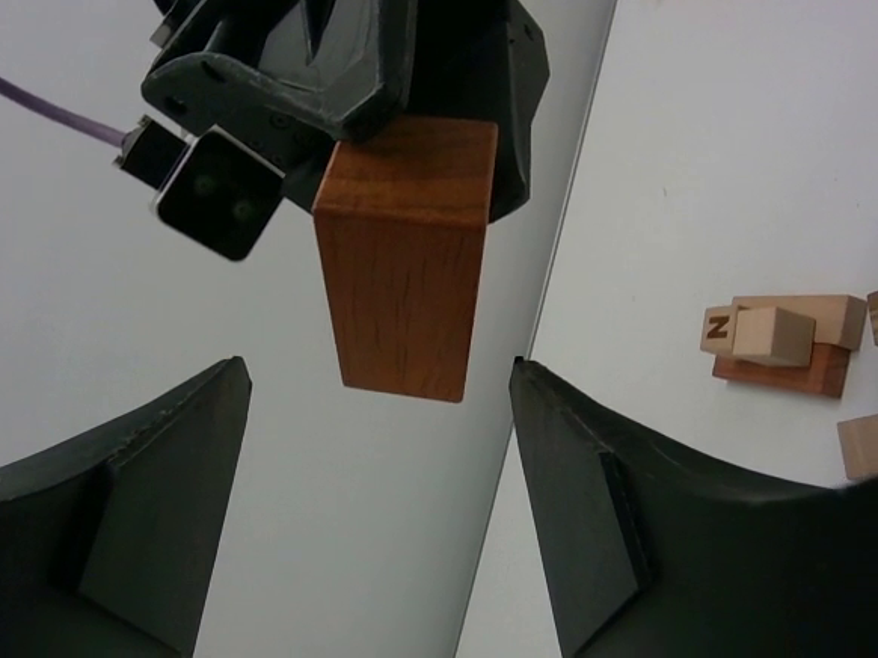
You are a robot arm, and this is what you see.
If the gripper shifted slightly left, as seen from its camera, would its distance to the plain tan cube at <776, 337> become smaller or larger?
larger
If the gripper moves left in the camera's view, relative to the larger tan block at <839, 314> is it heading toward it or away from it?
away from it
